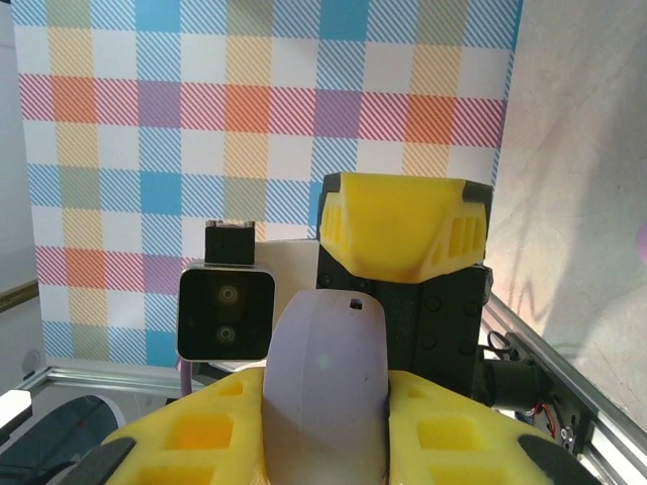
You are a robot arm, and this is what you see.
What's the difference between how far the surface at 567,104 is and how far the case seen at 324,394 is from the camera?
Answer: ~41.3 cm
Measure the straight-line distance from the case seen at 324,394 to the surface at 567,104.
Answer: ~55.5 cm
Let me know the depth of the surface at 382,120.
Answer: ~75.2 cm
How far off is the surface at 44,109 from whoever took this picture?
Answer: ~79.5 cm
